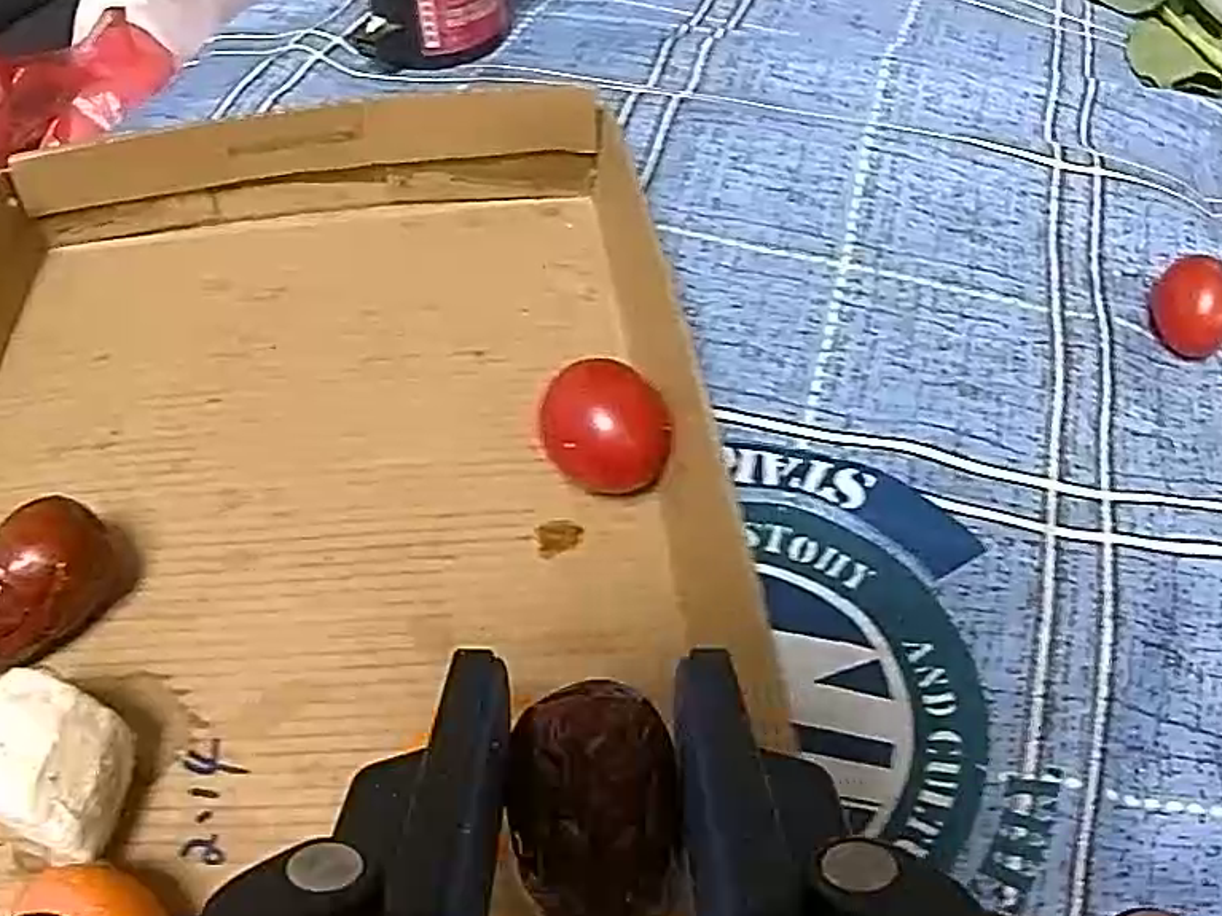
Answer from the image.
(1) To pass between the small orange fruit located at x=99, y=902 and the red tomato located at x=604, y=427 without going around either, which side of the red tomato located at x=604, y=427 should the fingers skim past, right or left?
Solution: left
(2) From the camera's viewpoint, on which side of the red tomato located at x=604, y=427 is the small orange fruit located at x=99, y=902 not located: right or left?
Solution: right
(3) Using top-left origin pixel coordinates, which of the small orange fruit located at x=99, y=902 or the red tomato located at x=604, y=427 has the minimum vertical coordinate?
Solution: the red tomato
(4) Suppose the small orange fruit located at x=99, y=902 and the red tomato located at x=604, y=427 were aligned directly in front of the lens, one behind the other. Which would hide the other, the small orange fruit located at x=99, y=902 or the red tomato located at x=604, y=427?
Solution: the small orange fruit
